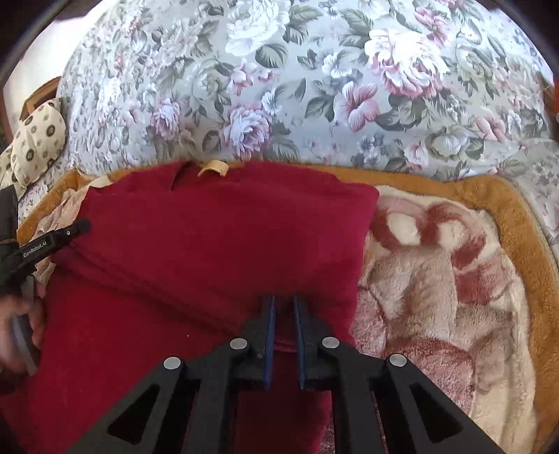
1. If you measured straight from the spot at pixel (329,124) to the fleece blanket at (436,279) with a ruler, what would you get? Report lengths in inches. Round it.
It comes to 8in.
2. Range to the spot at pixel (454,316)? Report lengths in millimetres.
105mm, roughly.
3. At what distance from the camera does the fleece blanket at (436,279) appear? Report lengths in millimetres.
About 126mm.
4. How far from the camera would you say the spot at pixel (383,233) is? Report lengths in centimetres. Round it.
It's 16cm away.
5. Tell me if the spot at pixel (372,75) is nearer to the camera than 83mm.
no
